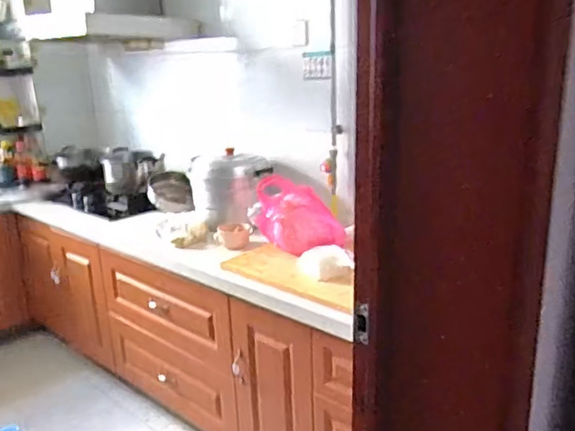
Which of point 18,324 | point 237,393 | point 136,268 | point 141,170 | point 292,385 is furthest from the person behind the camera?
point 18,324

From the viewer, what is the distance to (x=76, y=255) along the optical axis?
7.446 ft

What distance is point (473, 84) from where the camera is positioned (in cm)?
71.2

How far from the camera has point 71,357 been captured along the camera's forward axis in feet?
7.83

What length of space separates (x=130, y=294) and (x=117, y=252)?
0.543 ft

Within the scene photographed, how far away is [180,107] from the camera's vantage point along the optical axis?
2.51 meters

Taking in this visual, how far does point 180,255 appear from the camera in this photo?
1.81 meters

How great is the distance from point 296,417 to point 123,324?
868 mm

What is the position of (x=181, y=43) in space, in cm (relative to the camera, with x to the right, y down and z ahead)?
(-46.5, -75.6, 243.0)

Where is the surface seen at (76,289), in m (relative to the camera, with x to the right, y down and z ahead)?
(-0.871, 0.307, 2.285)

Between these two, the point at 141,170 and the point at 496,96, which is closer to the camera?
the point at 496,96

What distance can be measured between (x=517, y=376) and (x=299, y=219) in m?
0.92

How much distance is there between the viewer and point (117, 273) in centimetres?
208.4

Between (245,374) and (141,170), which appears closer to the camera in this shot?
(245,374)

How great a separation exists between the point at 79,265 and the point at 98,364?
0.41 metres

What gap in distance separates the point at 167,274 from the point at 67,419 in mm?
728

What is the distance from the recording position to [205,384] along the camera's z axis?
183.4cm

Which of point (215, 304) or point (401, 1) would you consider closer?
point (401, 1)

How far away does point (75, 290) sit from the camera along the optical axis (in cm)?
229.0

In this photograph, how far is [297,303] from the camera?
1.48 metres

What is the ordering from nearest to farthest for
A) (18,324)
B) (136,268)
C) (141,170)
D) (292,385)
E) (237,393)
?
(292,385) < (237,393) < (136,268) < (141,170) < (18,324)

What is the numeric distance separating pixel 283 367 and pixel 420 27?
1.09 meters

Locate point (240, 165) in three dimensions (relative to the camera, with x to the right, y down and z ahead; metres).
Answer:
(-0.170, -0.180, 1.973)
